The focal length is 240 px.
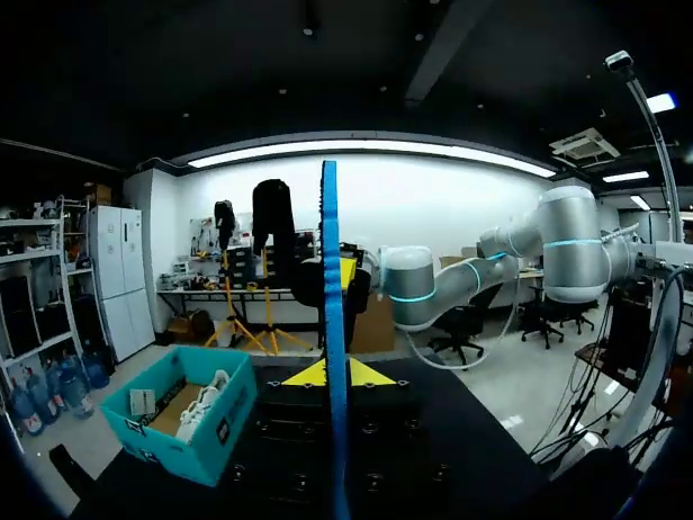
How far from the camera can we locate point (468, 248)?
126.23 inches

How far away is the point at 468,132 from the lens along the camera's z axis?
9.318 ft

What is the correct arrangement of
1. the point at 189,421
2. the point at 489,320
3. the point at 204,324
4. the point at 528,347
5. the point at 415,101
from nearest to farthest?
the point at 189,421 < the point at 528,347 < the point at 415,101 < the point at 204,324 < the point at 489,320

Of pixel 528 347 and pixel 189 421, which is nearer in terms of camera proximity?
pixel 189 421

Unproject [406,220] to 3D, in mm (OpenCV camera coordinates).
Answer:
(839, -559, 3216)

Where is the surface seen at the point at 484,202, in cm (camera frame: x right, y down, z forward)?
(221.3, -94.6, 328.3)

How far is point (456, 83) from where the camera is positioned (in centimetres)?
224.6

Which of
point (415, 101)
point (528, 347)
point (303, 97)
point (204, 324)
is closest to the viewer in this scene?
point (528, 347)

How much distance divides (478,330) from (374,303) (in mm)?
1143

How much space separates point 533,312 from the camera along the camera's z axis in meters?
2.32

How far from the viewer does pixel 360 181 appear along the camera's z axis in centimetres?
316.6

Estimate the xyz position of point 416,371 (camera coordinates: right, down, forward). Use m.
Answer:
(0.261, 0.407, 0.776)

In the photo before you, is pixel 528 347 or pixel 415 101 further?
pixel 415 101

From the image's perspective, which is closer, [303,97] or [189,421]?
[189,421]

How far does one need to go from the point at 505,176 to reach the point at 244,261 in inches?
170.30

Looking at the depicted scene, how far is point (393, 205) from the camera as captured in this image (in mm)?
3200

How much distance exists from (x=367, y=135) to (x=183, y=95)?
258.0 cm

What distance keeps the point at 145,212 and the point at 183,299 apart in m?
1.52

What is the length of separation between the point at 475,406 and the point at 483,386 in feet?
5.13

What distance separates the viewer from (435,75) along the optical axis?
1809 millimetres

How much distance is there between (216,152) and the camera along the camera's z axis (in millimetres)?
2668

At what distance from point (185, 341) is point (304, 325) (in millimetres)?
1783

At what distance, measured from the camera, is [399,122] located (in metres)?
2.79
